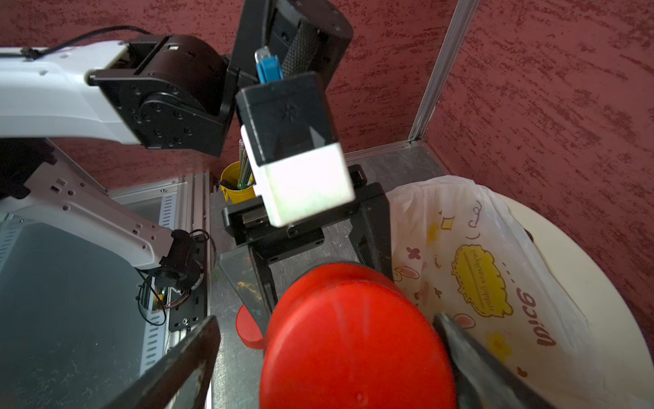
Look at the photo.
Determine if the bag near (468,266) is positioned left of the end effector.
No.
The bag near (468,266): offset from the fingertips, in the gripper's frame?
21.1 cm to the right, then 14.2 cm down, then 19.9 cm forward.
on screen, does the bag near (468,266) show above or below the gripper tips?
Above.
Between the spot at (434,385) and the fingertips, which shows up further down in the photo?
The spot at (434,385).
